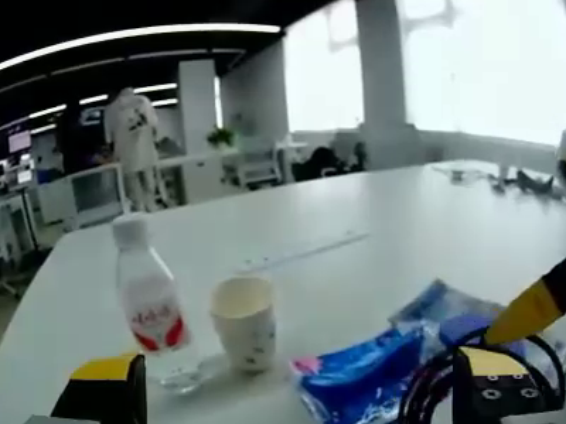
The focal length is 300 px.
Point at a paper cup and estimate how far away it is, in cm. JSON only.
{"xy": [244, 324], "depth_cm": 25.0}
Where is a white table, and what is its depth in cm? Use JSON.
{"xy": [375, 235], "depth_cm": 61.5}
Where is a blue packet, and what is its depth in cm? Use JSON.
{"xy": [361, 383], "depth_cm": 23.2}
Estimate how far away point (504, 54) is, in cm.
160.4
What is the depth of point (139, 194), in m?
2.321
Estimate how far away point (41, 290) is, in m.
0.454
